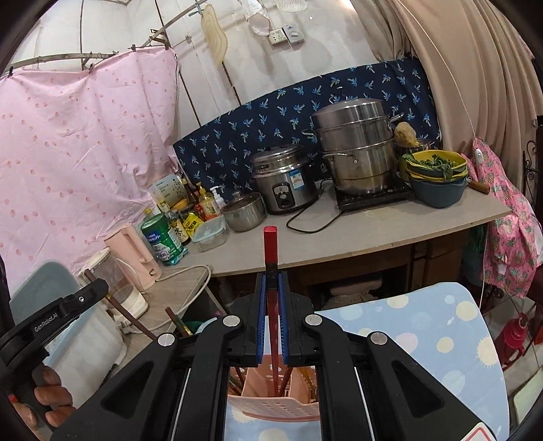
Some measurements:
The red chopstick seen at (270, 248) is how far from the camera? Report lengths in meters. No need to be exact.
Approximately 0.11 meters.
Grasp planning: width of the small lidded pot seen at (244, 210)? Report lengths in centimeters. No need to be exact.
It's about 18 centimeters across.
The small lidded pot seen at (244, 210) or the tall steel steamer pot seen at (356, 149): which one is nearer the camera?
the tall steel steamer pot
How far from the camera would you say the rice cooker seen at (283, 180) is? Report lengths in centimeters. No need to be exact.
I'd estimate 80 centimeters.
